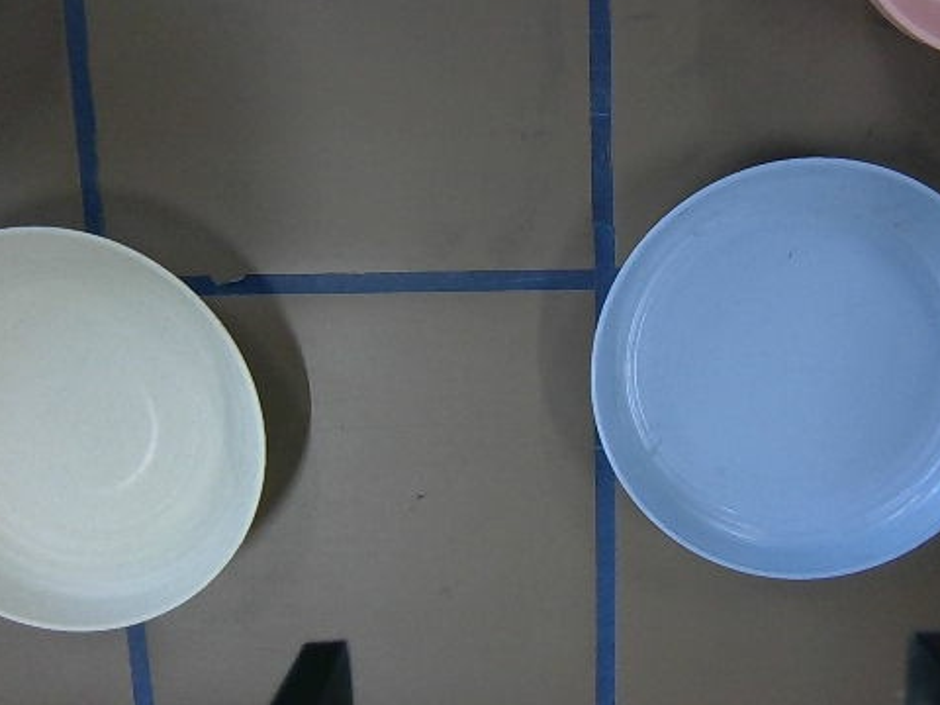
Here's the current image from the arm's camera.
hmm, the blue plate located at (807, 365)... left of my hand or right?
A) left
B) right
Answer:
B
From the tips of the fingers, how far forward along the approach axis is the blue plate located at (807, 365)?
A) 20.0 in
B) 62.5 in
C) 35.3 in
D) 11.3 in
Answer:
D
